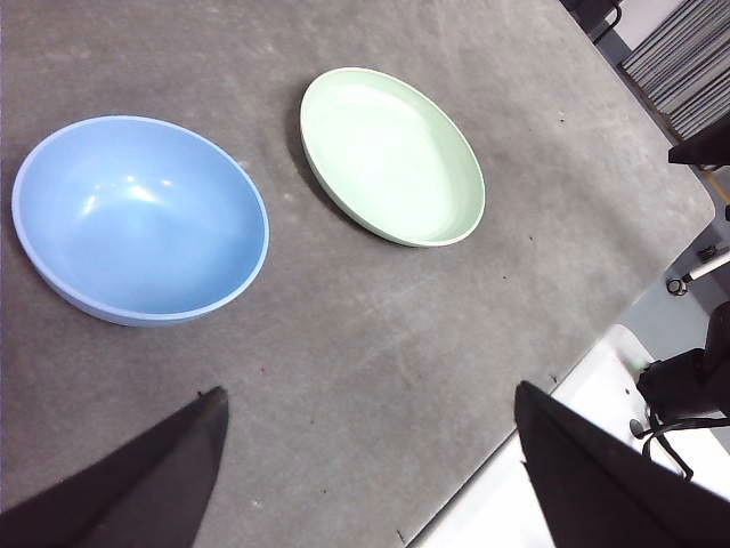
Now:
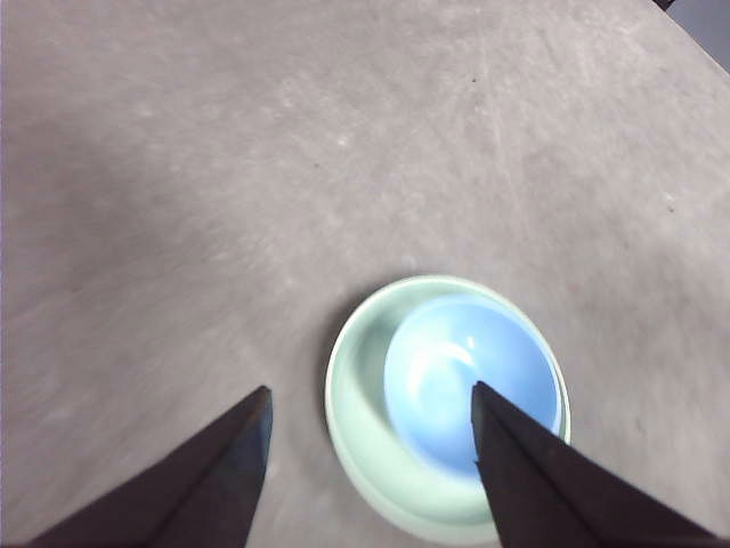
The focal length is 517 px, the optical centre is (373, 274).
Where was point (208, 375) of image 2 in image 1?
[195, 81]
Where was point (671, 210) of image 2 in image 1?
[562, 121]
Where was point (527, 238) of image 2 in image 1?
[459, 97]
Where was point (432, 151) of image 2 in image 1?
[392, 15]
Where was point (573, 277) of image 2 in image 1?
[490, 134]
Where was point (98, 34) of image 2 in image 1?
out of view
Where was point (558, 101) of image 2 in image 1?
[487, 25]
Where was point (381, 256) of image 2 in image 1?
[346, 63]
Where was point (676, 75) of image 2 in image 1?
[571, 47]
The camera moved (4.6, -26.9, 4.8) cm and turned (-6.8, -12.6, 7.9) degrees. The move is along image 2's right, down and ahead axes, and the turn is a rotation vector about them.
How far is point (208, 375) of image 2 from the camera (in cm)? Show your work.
Same point in image 1: (195, 81)
Lens distortion: small
Corrected for the turn = (195, 81) rotated by (6.8, 12.6, -7.9) degrees = (281, 40)
Disparity in y = 40 - 375 = -335 px
Pixels from centre = 40 - 274 = -234 px
Depth = (focal length · move down - pixels from centre · move ahead) / disparity = (517 · (-26.9) - (-234) · 4.8) / (-335) = (-13907.3 - (-1123.2)) / (-335) = -12784.1 / (-335) = 38.2 cm
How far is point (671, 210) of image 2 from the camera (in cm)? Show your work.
Same point in image 1: (562, 121)
Lens distortion: small
Corrected for the turn = (562, 121) rotated by (6.8, 12.6, -7.9) degrees = (686, -9)
Disparity in y = -9 - 210 = -219 px
Pixels from centre = -9 - 274 = -283 px
Depth = (focal length · move down - pixels from centre · move ahead) / disparity = (517 · (-26.9) - (-283) · 4.8) / (-219) = (-13907.3 - (-1358.4)) / (-219) = -12548.9 / (-219) = 57.3 cm
